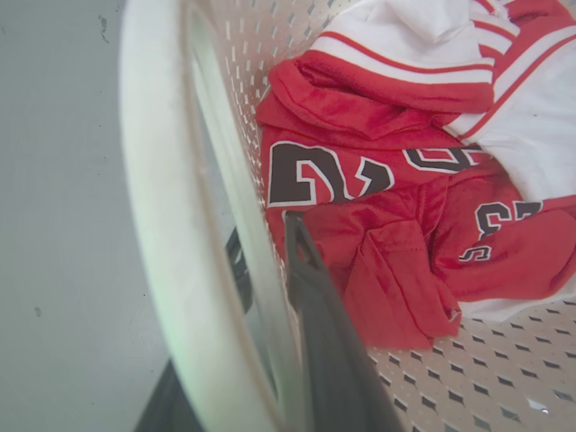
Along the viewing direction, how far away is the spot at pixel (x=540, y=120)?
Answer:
0.17 m
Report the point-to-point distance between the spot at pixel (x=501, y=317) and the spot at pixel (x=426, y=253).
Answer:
0.06 m
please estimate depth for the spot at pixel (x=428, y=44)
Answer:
0.17 m
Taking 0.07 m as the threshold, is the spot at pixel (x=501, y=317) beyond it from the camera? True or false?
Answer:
true
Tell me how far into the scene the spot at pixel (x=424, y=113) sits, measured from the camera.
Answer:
0.18 m
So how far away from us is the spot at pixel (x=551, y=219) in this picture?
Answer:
0.17 m
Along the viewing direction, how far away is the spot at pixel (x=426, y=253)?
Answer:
0.18 m
